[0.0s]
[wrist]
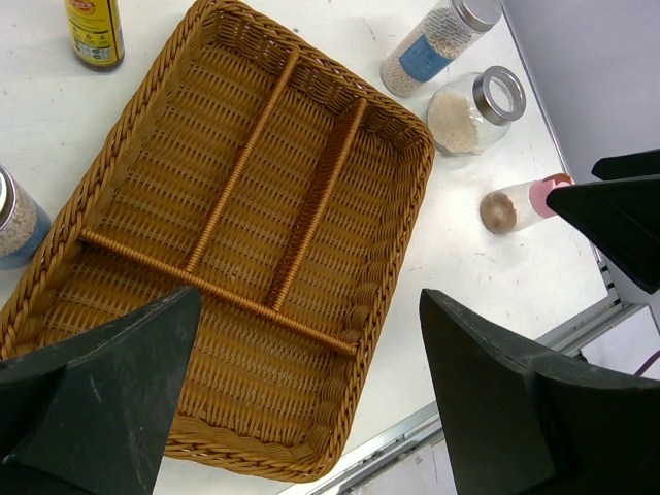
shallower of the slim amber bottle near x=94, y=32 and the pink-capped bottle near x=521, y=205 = the slim amber bottle
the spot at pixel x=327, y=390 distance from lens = 40.7 cm
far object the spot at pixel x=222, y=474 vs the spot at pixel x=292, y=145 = the spot at pixel x=292, y=145
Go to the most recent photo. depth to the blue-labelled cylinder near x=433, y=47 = 44.8 cm
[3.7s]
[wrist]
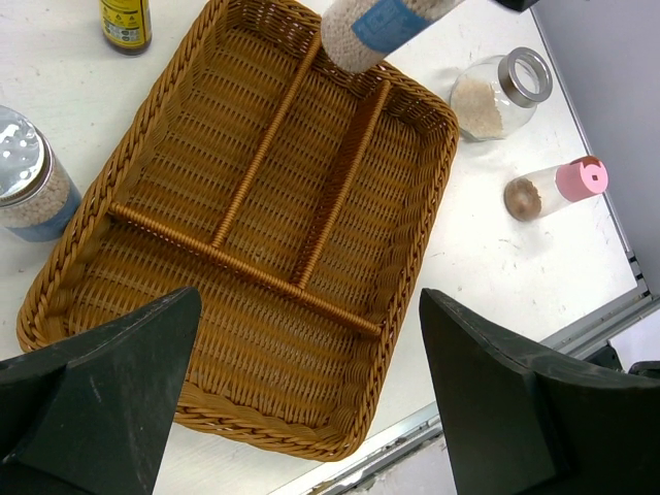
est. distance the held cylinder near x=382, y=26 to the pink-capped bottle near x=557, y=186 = 32.1 cm
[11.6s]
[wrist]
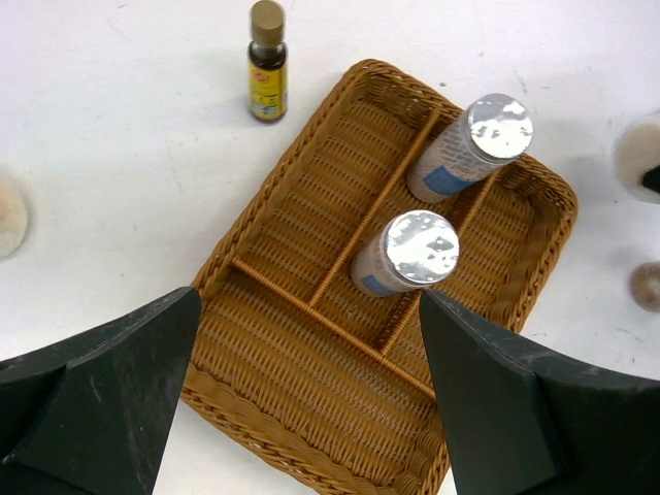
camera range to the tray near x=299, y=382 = 42.1 cm
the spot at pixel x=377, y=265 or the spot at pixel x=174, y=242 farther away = the spot at pixel x=174, y=242
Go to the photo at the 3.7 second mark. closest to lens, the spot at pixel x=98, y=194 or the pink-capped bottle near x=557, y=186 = the spot at pixel x=98, y=194
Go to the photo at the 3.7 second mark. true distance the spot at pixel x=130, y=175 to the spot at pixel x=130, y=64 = 14.0 cm
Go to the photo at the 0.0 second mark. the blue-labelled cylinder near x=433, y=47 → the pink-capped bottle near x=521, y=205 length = 22.1 cm
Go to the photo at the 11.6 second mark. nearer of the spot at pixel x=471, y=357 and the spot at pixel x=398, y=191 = the spot at pixel x=471, y=357
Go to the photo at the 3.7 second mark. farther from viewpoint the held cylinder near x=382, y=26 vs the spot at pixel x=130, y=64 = the spot at pixel x=130, y=64
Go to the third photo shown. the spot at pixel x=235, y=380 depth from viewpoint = 41.3 cm
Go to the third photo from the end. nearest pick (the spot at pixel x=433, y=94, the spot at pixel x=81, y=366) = the spot at pixel x=81, y=366
